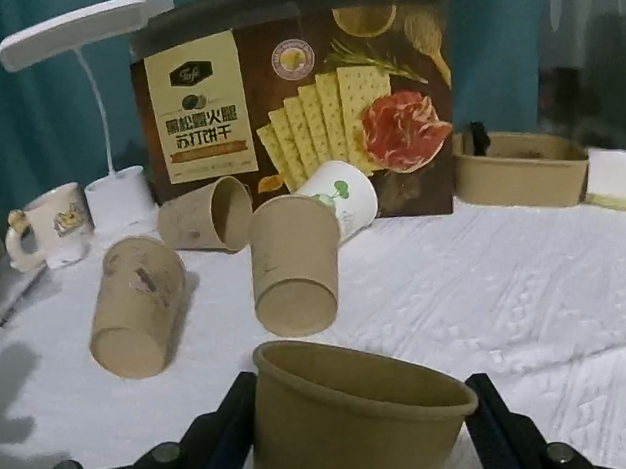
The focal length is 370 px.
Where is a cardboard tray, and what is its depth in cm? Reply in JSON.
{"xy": [542, 170], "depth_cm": 35.2}
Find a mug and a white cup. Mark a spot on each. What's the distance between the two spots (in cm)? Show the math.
Mug: at (59, 220), depth ≈ 38.6 cm
White cup: at (340, 186), depth ≈ 31.6 cm
Difference in the image plane ≈ 39.7 cm
Depth difference = 38.6 - 31.6 = 7.0 cm
Total distance = √(difference in the image plane² + depth difference²) = √(39.7² + 7.0²) = 40.3 cm
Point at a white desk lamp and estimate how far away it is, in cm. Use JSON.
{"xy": [120, 200], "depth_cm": 42.2}
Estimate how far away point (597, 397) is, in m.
0.175
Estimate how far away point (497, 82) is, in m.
0.387
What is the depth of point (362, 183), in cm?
32.7
